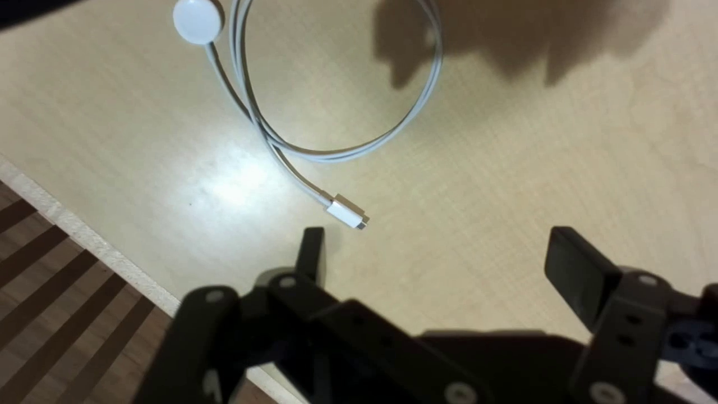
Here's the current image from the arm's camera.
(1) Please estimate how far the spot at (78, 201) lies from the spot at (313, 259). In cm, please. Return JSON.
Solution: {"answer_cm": 24.6}
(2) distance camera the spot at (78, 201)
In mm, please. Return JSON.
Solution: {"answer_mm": 291}
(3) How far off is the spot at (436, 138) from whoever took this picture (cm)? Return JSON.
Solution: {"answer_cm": 28.5}
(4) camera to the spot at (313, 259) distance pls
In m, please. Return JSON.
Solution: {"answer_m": 0.130}
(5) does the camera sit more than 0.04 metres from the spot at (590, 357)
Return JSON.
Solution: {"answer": true}
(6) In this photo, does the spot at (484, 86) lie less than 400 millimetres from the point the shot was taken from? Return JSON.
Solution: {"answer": true}
